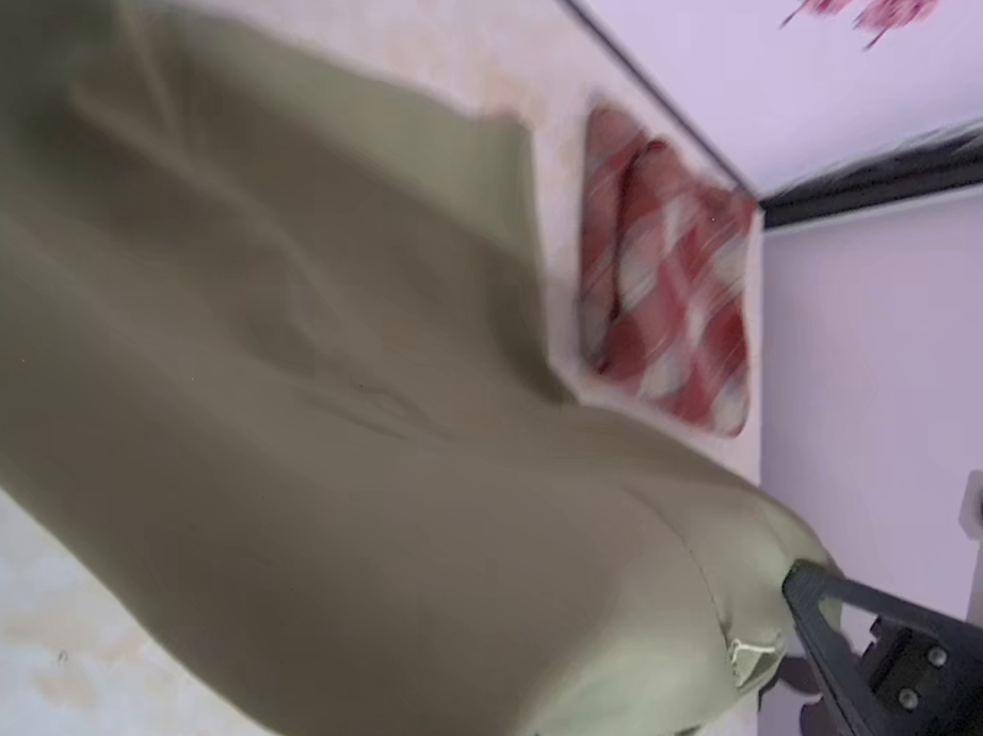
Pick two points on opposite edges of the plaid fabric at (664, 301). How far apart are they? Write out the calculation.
Real size ≈ 20.5 cm
Opposite edges: (662, 410), (669, 145)
Size in the image = √((669 - 662)² + (410 - 145)²) = 265 px
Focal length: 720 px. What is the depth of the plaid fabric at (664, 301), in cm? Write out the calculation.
Depth = focal length · real size / size in the image = 720 · 20.5 / 265 = 55.7 cm
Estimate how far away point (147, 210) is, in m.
0.301
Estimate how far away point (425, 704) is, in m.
0.091
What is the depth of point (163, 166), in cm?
30.5
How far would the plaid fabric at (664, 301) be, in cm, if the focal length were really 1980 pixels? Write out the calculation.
Depth = focal length · real size / size in the image = 1980 · 20.5 / 265 = 153.2 cm
